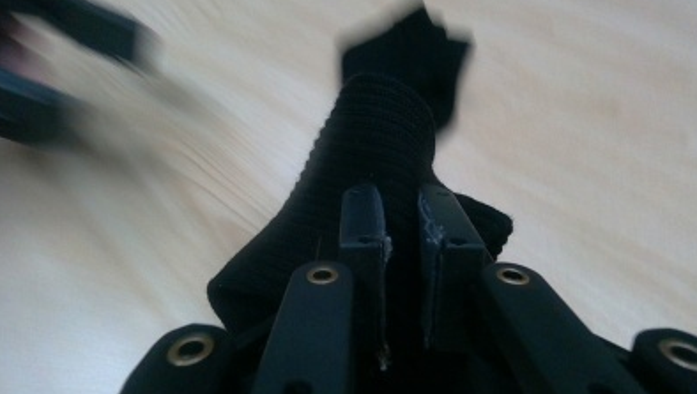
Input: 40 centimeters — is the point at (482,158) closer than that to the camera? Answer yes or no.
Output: yes
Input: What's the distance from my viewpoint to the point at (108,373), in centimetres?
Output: Roughly 16.4 centimeters from the viewpoint.
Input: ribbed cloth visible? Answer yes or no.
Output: yes
